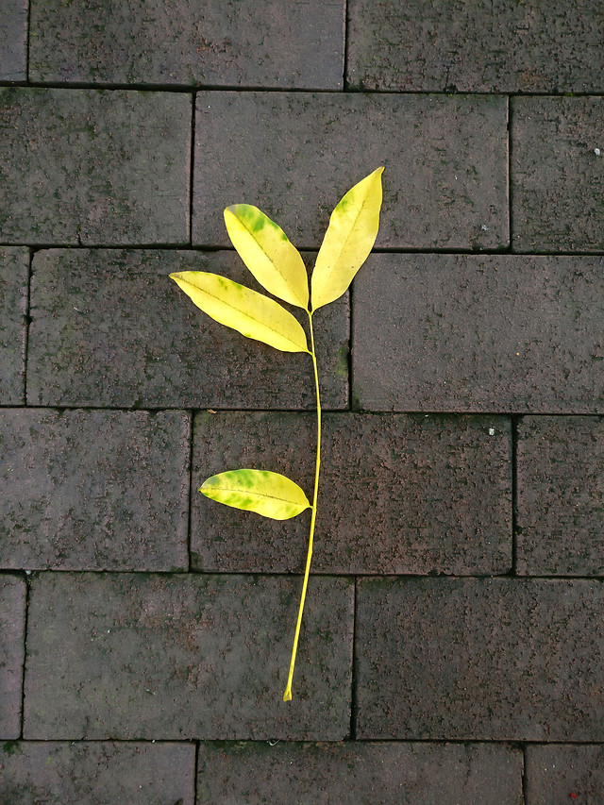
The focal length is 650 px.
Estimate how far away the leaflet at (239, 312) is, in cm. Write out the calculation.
Edge pixels: (169, 277), (305, 339)
True size ≈ 9.5 cm
Size in pixels = √((305 − 169)² + (339 − 277)²) = 149 px
Depth = focal length × true size / size in pixels = 650 × 9.5 / 149 = 41.4 cm
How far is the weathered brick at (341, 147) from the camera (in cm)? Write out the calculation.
Edge pixels: (193, 168), (507, 172)
True size ≈ 21.5 cm
Size in pixels = √((507 − 193)² + (172 − 168)²) = 314 px
Depth = focal length × true size / size in pixels = 650 × 21.5 / 314 = 44.5 cm
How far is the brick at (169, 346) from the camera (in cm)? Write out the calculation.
Edge pixels: (28, 327), (347, 333)
True size ≈ 21.6 cm
Size in pixels = √((347 − 28)² + (333 − 327)²) = 319 px
Depth = focal length × true size / size in pixels = 650 × 21.6 / 319 = 44.0 cm
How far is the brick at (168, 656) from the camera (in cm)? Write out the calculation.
Edge pixels: (26, 655), (350, 660)
True size ≈ 21.6 cm
Size in pixels = √((350 − 26)² + (660 − 655)²) = 324 px
Depth = focal length × true size / size in pixels = 650 × 21.6 / 324 = 43.3 cm
